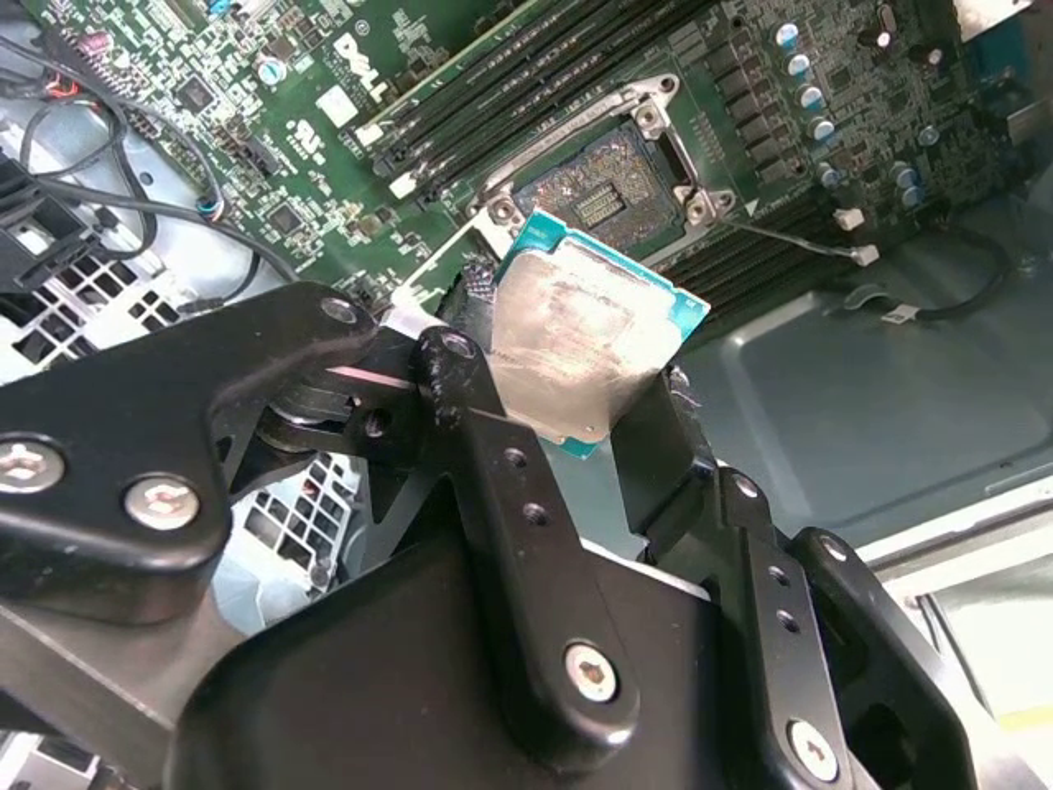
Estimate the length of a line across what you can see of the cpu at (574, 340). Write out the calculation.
Actual size ~ 3.9 cm
Endpoints: (494, 294), (645, 381)
Size in pixels = sqrt((645 - 494)**2 + (381 - 294)**2) = 174 px
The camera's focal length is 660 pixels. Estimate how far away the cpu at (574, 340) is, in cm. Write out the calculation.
Distance = focal length * actual size / size in pixels = 660 * 3.9 / 174 = 14.8 cm
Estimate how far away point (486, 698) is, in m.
0.063
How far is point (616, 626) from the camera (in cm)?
7.6
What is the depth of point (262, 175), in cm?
28.1
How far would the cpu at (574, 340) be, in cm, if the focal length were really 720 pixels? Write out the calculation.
Distance = focal length * actual size / size in pixels = 720 * 3.9 / 174 = 16.1 cm
